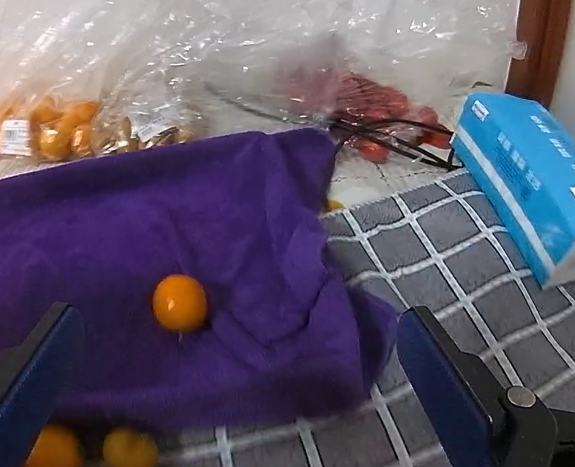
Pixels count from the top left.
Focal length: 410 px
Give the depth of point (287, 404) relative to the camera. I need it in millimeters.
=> roughly 189 mm
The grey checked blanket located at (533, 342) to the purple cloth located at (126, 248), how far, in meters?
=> roughly 0.278 m
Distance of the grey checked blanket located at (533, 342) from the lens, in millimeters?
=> roughly 213 mm
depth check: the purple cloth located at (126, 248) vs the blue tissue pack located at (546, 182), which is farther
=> the purple cloth
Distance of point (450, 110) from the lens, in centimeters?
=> roughly 39.1 cm
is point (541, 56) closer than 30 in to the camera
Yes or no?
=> yes
